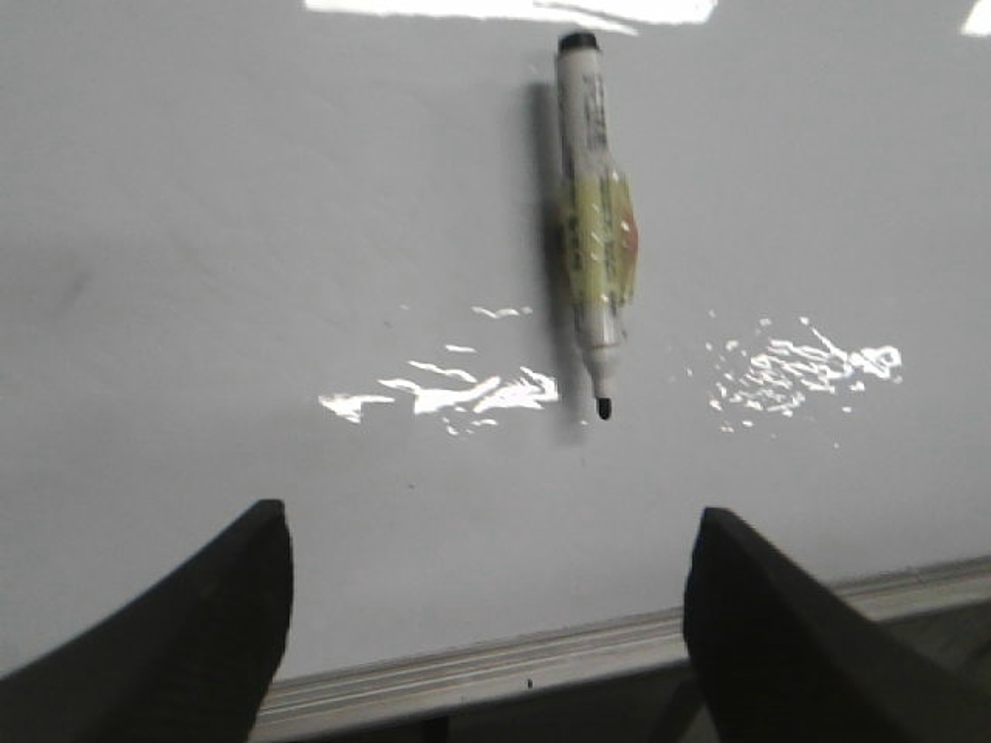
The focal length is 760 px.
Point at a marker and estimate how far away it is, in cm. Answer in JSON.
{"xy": [596, 208], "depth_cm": 24.5}
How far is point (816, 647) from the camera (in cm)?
7.8
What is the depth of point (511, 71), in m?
0.27
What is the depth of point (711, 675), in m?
0.11
